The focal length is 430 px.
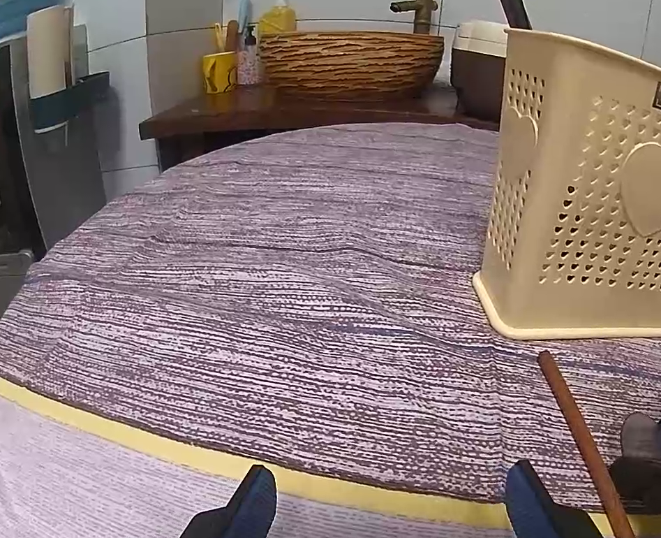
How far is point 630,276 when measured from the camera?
18.7 cm

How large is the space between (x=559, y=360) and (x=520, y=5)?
0.18 m

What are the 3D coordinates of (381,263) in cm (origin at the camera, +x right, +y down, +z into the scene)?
(3.2, -0.4, 26.7)

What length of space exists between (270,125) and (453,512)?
0.73m

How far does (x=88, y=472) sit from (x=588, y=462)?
0.21 metres

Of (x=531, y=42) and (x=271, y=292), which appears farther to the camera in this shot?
(x=271, y=292)

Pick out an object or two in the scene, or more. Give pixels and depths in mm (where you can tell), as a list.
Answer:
- yellow band (146,440)
- wicker basin (352,63): 711 mm
- cream heart-pierced utensil caddy (613,224): 171 mm
- purple striped tablecloth (265,323): 220 mm

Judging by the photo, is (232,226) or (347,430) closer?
(347,430)

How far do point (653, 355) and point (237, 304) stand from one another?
245 mm

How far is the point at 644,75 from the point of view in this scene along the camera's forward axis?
0.13 metres

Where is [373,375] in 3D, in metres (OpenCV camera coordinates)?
(0.019, 0.048, 0.191)

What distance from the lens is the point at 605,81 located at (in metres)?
0.13

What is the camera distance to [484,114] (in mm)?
691

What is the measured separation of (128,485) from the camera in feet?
0.47

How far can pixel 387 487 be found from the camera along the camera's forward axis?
142mm

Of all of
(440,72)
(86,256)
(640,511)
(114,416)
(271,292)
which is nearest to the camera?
(640,511)

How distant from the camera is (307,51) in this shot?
0.71 m

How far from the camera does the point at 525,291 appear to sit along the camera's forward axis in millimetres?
196
